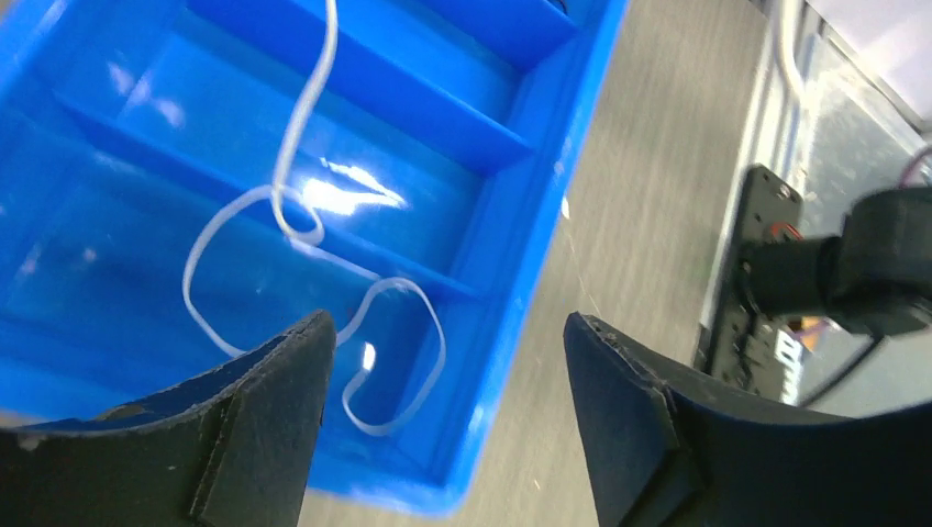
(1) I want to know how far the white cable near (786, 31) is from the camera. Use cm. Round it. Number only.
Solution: 46
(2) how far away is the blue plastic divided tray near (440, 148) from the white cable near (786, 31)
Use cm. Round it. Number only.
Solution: 41
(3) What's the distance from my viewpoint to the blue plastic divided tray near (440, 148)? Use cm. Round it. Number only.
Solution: 27
